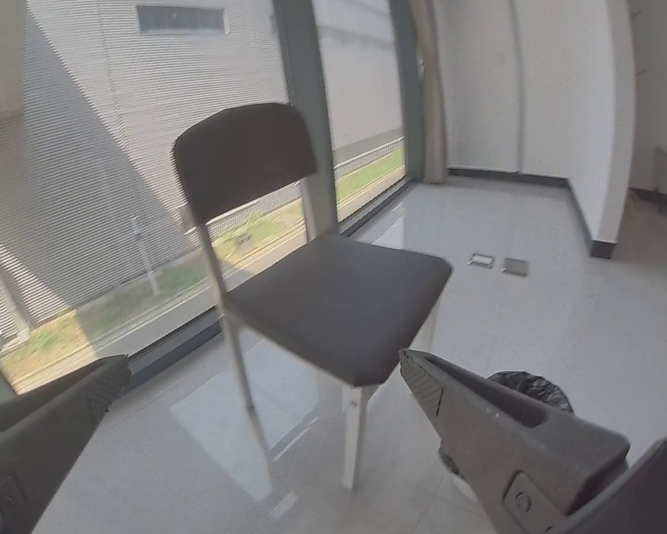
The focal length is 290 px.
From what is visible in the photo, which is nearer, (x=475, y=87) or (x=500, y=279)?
(x=500, y=279)

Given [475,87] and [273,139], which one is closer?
[273,139]

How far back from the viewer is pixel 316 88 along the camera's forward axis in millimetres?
1134

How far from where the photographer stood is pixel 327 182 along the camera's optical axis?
4.449 feet

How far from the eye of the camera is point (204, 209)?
504 mm

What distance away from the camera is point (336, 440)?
751 mm

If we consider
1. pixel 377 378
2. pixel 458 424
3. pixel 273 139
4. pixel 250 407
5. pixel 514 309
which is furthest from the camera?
pixel 514 309

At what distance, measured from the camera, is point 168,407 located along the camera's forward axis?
2.598 feet

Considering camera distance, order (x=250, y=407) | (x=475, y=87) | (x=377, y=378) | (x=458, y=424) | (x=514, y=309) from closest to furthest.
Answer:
(x=458, y=424)
(x=377, y=378)
(x=250, y=407)
(x=514, y=309)
(x=475, y=87)

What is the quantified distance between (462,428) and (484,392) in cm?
1.1

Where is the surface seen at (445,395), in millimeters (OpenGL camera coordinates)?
(32, -36, -82)

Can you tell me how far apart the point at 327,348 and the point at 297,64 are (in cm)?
121.9

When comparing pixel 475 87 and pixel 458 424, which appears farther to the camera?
pixel 475 87

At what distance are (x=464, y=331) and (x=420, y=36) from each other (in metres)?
2.26

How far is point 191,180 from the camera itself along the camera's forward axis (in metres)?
0.47

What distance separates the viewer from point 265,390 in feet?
2.90

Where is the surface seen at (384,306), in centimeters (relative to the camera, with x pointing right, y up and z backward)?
(8.8, -6.8, -52.4)

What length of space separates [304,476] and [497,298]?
3.256 ft

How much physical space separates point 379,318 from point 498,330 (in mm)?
786

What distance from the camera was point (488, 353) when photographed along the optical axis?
976mm

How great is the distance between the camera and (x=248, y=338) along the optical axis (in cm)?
108.8

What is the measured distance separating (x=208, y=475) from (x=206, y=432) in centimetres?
13.0

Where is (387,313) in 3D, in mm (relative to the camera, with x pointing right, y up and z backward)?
(91, -78, -510)
